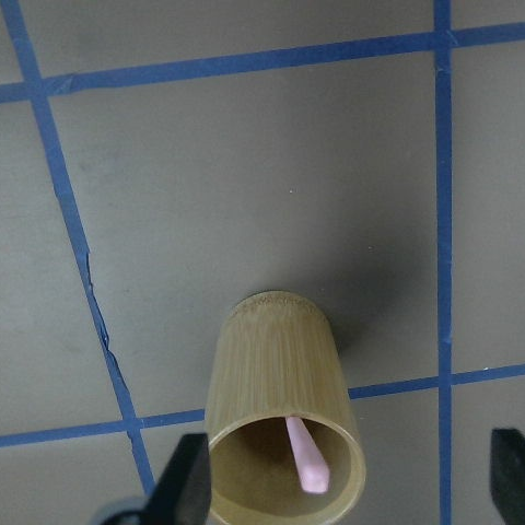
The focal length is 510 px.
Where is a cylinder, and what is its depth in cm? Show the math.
Position in the image: (277, 369)
Edges: (206, 413), (349, 404)
Span in the image = sqrt((349 - 206)^2 + (413 - 404)^2) = 143 px
Physical span ≈ 7.4 cm
Distance from the camera = focal length * physical span / span in the image = 510 * 7.4 / 143 = 26.4 cm
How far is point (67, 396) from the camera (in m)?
0.367
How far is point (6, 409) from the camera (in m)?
0.367
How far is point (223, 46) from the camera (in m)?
0.290
